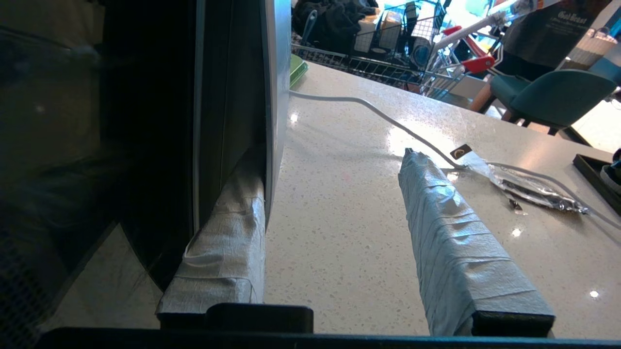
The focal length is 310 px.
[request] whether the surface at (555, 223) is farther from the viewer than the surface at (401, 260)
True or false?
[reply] true
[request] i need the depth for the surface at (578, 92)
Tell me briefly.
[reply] Close to 179.9 cm.
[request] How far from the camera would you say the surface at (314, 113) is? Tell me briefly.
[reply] It's roughly 56.0 cm from the lens.
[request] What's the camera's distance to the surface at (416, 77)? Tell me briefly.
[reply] Depth: 123.4 cm.
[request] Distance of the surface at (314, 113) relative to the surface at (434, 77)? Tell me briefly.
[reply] About 85.8 cm apart.
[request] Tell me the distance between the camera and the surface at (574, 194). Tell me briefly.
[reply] Approximately 54.5 cm.
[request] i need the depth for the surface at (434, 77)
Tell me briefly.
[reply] Looks like 122.2 cm.
